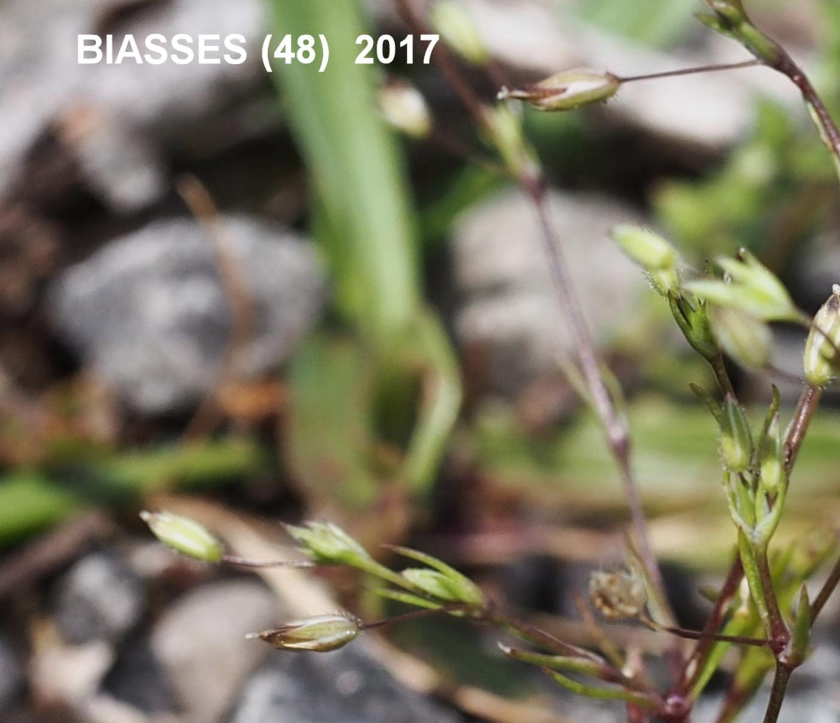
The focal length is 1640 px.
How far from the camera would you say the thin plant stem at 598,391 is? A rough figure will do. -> ~0.06 metres
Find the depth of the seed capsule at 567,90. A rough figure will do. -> ~0.05 metres
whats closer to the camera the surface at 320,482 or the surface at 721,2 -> the surface at 721,2
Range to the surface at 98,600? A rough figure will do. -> ~0.09 metres
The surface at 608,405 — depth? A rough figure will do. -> ~0.06 metres
